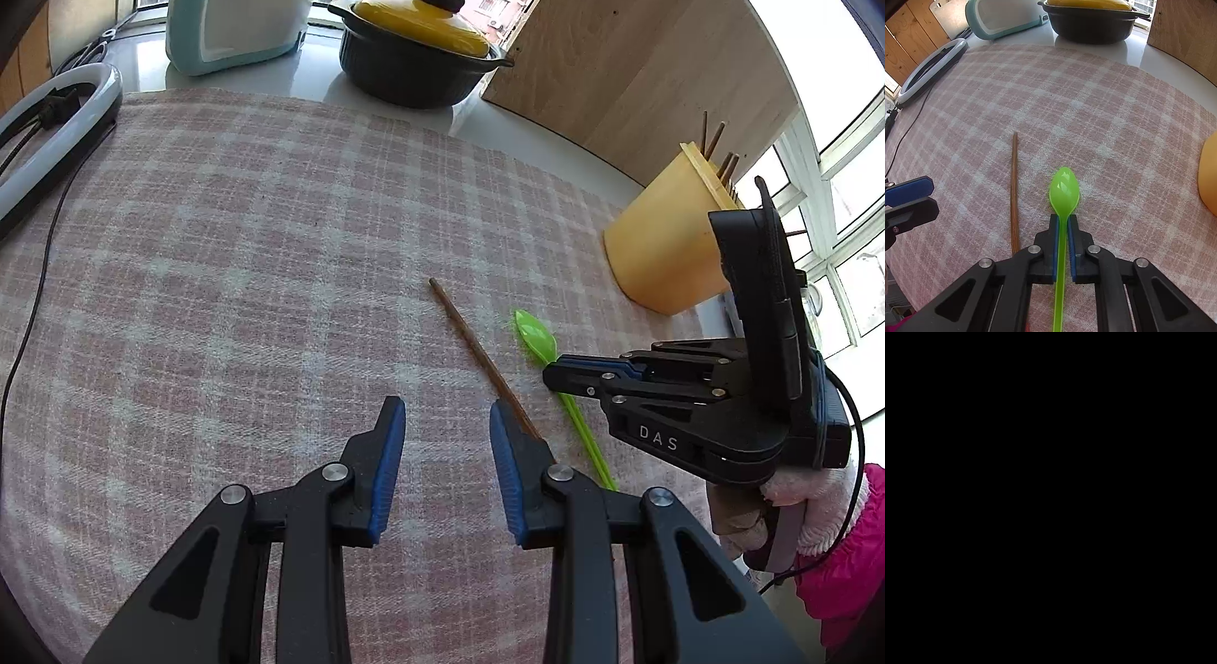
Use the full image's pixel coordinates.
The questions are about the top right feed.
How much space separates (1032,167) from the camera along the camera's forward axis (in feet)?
0.47

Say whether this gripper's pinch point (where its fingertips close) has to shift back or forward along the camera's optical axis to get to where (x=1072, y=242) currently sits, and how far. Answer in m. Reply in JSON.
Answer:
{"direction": "back", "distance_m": 0.041}

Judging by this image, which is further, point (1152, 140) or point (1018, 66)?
point (1018, 66)

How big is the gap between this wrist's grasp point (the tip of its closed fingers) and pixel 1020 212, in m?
0.04

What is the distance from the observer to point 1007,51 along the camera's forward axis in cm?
22.6

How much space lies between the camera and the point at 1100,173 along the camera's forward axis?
132 millimetres

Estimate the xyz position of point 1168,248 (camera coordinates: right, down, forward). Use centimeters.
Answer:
(10.7, 7.4, 9.8)

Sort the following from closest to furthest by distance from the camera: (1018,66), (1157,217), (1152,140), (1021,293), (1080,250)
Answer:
(1021,293), (1080,250), (1157,217), (1152,140), (1018,66)

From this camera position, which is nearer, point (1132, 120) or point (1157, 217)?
point (1157, 217)

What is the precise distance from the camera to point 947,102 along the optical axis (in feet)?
0.68

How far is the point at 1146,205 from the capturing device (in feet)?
0.38

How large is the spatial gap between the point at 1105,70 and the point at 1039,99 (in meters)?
0.10

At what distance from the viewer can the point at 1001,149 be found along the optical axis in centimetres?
15.6

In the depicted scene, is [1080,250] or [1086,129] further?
[1086,129]

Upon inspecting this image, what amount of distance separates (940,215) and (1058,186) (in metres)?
0.14

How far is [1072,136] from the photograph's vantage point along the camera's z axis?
0.483 ft

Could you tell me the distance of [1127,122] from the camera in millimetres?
143

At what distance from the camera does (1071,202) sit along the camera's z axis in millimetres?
121

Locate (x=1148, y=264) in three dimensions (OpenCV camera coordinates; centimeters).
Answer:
(4.9, 4.9, 5.7)

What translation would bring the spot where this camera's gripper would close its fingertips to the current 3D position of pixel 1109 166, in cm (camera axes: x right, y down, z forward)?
(4.3, -4.5, 0.6)

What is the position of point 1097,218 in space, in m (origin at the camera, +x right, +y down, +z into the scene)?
(0.038, 0.043, 0.120)

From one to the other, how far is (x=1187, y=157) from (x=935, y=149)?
0.32 meters

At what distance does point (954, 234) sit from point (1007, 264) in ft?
0.36

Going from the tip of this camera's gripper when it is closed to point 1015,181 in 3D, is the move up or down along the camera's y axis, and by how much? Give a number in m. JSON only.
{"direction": "up", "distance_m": 0.032}

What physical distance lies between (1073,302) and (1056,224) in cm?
8.1

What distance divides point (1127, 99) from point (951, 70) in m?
0.35

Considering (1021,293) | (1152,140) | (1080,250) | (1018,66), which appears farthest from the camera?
(1018,66)
